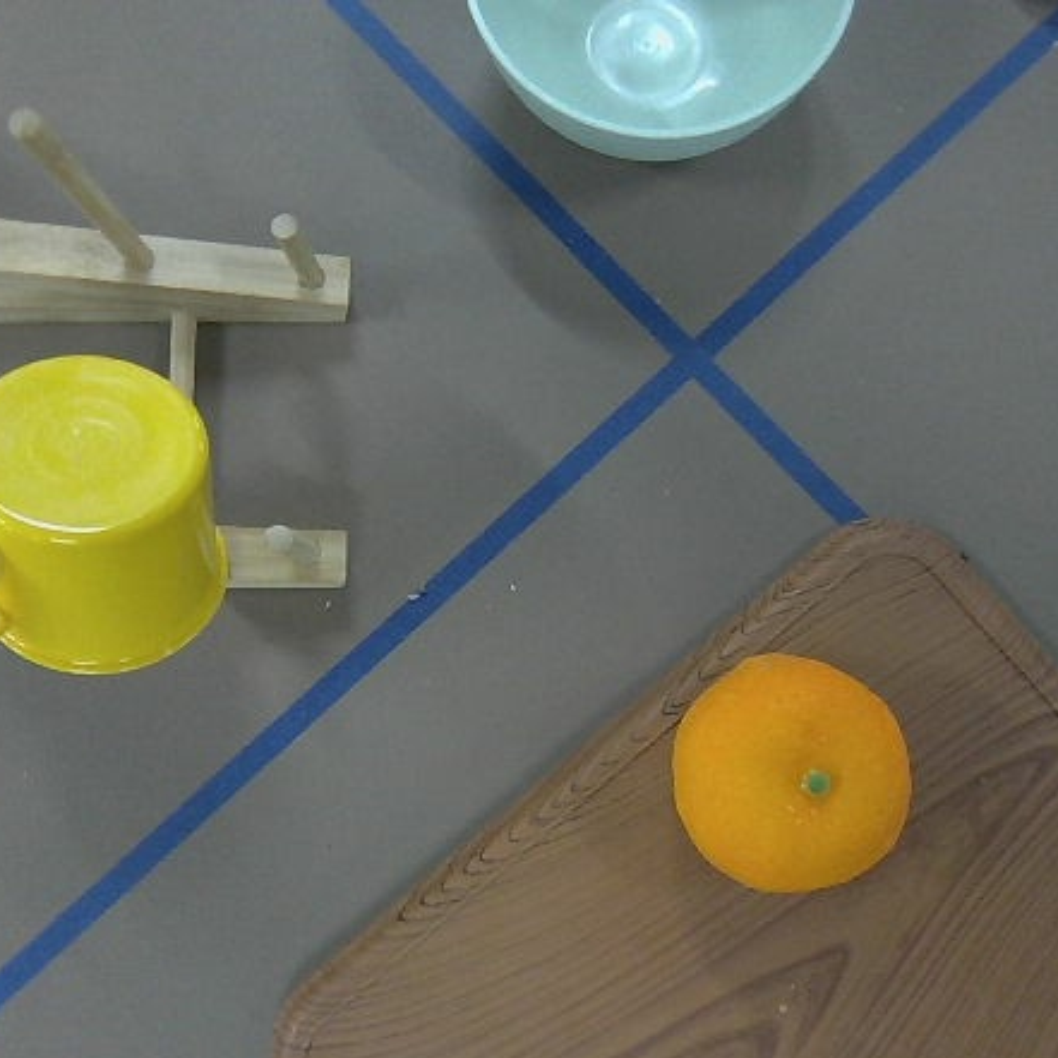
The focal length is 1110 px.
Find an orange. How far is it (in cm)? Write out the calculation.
Pixel: (790, 761)
Edge pixels: (675, 772), (910, 772)
Apparent size = 910 - 675 = 235 px
Actual size ≈ 7.0 cm
Distance = focal length * actual size / apparent size = 1110 * 7.0 / 235 = 33.1 cm
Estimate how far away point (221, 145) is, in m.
0.425
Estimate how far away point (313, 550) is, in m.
0.382
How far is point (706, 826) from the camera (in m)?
0.340
